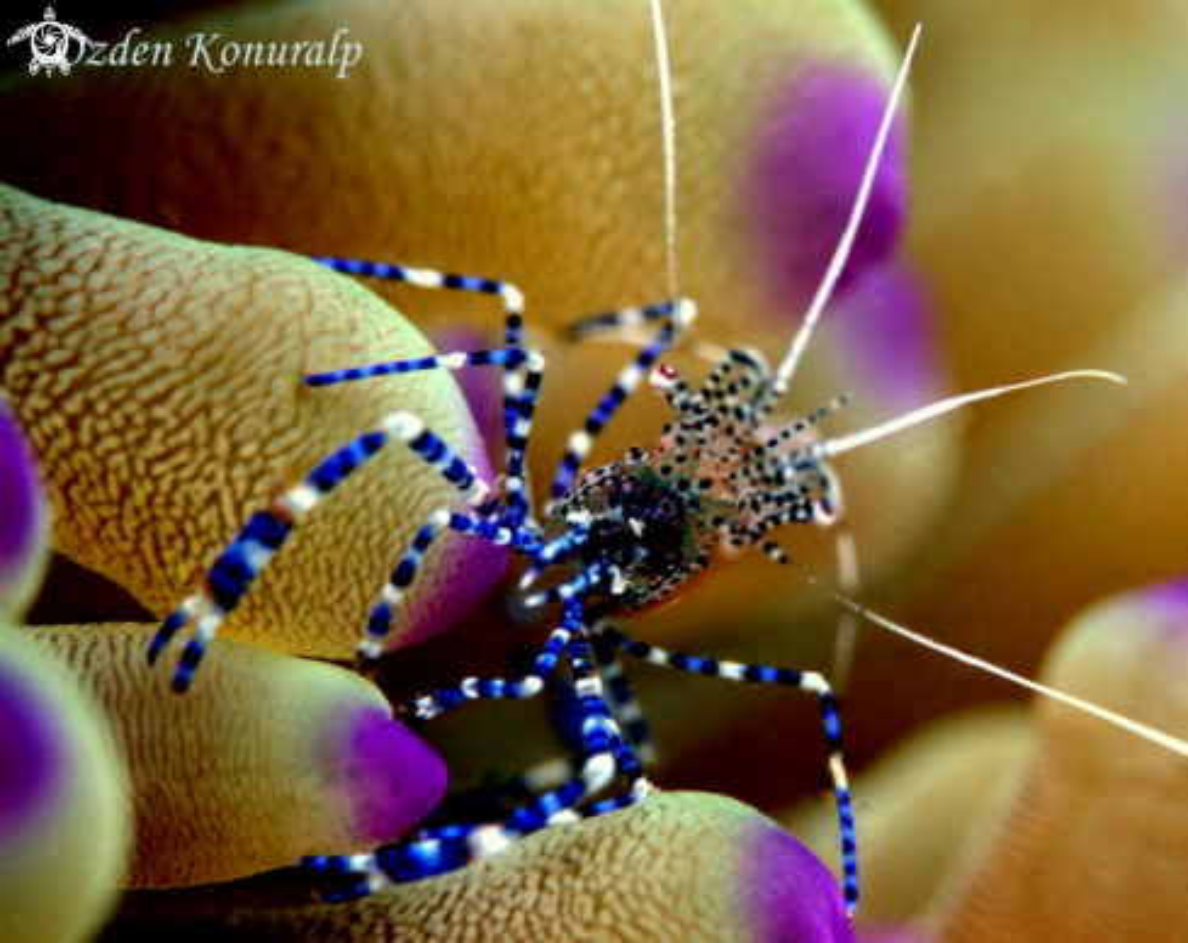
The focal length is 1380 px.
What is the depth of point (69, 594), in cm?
3.6
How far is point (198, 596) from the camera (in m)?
0.032
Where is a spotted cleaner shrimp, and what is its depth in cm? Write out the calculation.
Position in the image: (581, 535)
Edges: (180, 689), (1099, 375)
Span in pixels = sqrt((1099 - 180)^2 + (689 - 375)^2) = 971 px
Physical span: about 3.0 cm
Depth = focal length * physical span / span in pixels = 1380 * 3.0 / 971 = 4.3 cm
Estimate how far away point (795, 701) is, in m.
0.041
